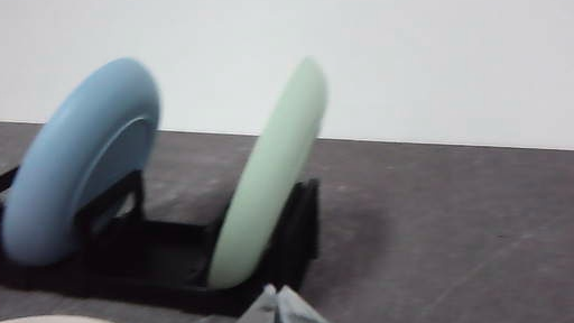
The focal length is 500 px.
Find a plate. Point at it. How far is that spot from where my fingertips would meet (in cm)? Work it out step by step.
Where the fingertips would meet: pixel (277, 303), depth ≈ 13.4 cm
Plate: pixel (98, 139), depth ≈ 36.9 cm
Forward = object depth − fingertip depth = 36.9 − 13.4 = 23.5 cm
Right of the fingertips ≈ -13.1 cm
Down from the fingertips ≈ -7.4 cm
Distance = √(forward² + right² + down²) = √(23.5² + (-13.1)² + (-7.4)²) = 27.9 cm
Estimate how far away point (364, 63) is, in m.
0.755
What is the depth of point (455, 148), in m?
0.748
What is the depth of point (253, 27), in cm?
77.2
